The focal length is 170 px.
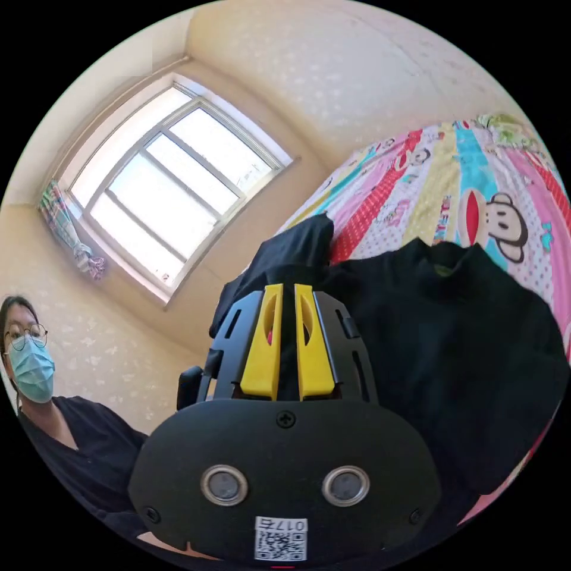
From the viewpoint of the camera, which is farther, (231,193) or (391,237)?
(231,193)

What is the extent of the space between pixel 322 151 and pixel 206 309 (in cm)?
246.4

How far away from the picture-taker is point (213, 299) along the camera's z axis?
1809mm

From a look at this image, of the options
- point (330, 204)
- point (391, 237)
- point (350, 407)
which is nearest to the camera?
point (350, 407)

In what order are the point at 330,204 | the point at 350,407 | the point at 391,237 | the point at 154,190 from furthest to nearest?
the point at 154,190 > the point at 330,204 > the point at 391,237 > the point at 350,407

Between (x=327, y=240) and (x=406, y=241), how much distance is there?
28.2cm

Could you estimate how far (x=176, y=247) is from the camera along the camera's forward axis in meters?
1.67

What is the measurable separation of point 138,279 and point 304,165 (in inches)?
96.27

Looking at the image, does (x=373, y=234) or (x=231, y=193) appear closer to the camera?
(x=373, y=234)

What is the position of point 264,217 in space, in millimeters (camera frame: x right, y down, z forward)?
(-242, -844, 1795)

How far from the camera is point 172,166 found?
1.41m

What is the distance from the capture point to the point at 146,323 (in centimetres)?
155.5

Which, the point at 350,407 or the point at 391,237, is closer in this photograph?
the point at 350,407

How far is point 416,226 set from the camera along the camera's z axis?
39.4 cm

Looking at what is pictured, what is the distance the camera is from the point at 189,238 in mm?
1689

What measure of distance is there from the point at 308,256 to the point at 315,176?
1922 mm

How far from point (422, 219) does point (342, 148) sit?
1.85 metres

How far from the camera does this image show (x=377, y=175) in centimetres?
74.5

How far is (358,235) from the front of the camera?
1.904 ft

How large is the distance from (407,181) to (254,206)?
5.184ft

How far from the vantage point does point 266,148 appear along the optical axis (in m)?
1.68

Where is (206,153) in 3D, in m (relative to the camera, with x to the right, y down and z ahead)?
(-0.973, -1.693, 1.509)

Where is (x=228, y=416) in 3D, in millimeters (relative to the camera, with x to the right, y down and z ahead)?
(-19, 41, 44)
